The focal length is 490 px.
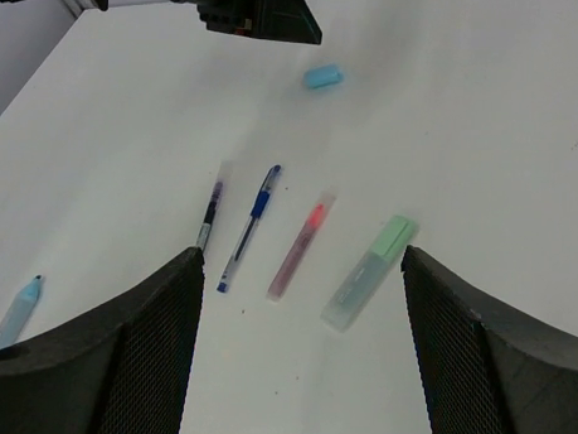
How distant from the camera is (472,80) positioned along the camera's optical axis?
0.521m

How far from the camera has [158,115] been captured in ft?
2.157

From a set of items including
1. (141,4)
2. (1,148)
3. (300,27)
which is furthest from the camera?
(141,4)

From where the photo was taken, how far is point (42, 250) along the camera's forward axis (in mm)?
586

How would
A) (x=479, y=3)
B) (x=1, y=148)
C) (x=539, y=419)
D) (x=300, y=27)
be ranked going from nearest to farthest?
(x=539, y=419) < (x=300, y=27) < (x=479, y=3) < (x=1, y=148)

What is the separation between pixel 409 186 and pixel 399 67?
0.173 m

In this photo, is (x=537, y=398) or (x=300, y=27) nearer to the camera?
(x=537, y=398)

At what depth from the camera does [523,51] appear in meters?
0.521

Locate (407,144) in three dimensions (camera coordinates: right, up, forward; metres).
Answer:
(0.123, 0.075, 0.502)

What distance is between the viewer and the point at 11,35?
84.3 cm

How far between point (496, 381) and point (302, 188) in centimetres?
44.0

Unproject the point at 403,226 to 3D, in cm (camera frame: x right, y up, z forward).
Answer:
(10.6, -0.8, 45.2)

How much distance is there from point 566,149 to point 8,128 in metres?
0.759

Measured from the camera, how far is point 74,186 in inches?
24.87

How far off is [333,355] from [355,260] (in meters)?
0.087

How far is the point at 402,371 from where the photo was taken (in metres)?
0.385

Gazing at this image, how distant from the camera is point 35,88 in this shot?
2.607 feet

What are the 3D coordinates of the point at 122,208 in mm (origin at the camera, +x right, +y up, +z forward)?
(-194, 10, 581)

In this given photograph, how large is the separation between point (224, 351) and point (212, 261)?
0.095 m

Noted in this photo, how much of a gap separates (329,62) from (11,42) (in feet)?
1.929

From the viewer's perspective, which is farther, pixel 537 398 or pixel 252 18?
pixel 252 18

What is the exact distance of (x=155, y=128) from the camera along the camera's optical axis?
64.3 cm

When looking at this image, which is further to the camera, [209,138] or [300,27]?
[209,138]
